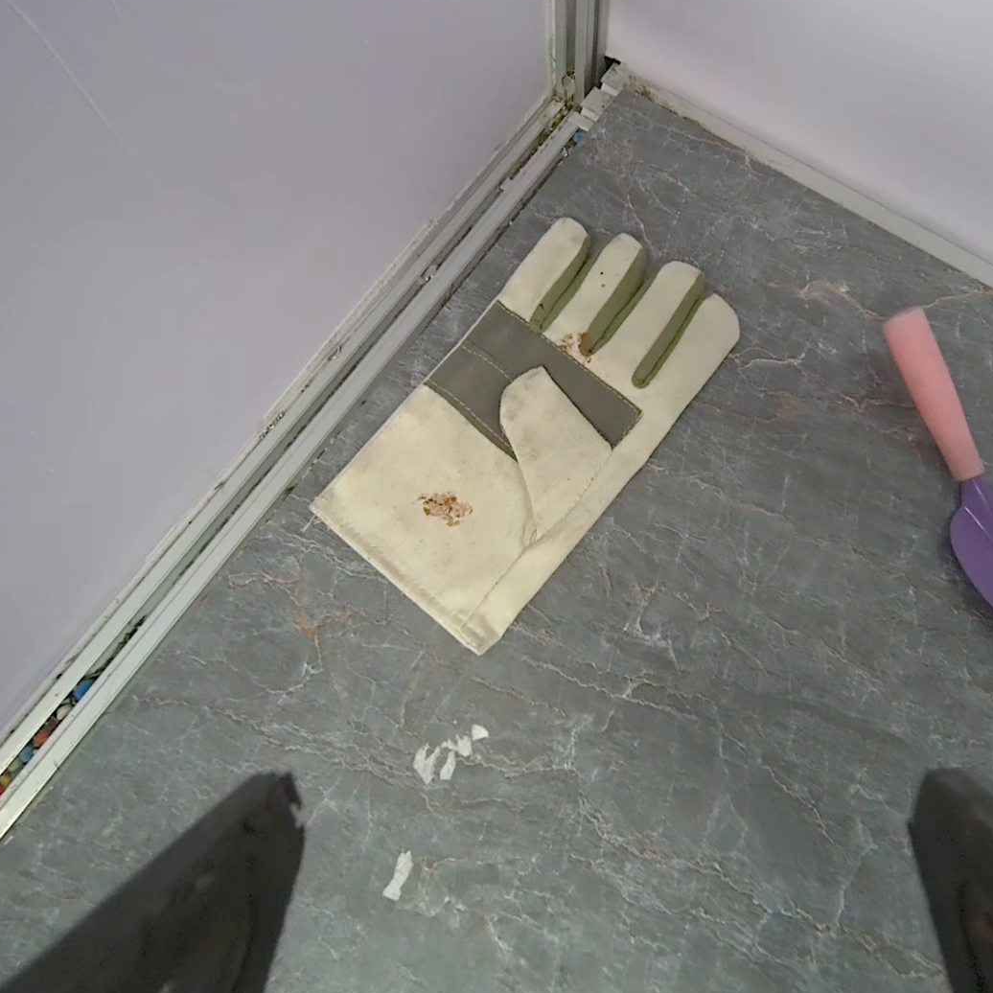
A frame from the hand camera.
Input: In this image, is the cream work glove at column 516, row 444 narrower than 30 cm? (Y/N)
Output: Y
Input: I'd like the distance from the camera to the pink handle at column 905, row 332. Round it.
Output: 39 cm or so.
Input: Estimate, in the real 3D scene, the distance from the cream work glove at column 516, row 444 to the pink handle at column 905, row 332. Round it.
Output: Straight line: 24 cm.
